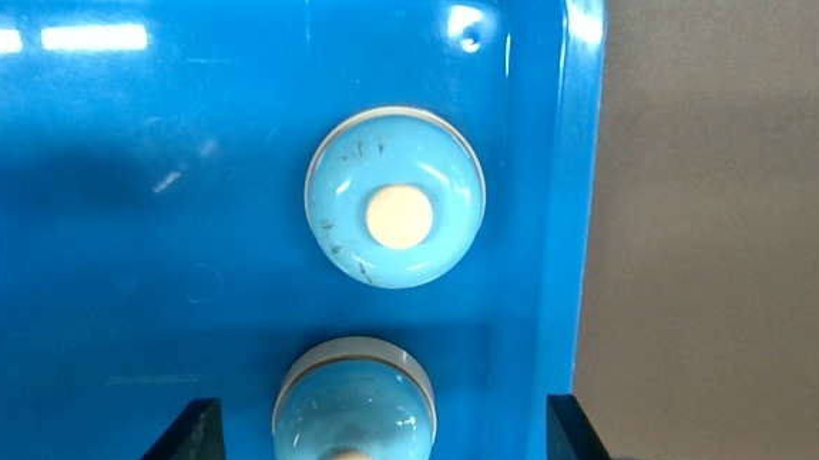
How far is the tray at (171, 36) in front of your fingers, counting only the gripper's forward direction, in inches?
around 1.6 inches
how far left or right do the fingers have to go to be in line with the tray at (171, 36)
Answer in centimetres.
left: 7.5 centimetres
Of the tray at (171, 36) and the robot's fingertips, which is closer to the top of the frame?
the tray at (171, 36)
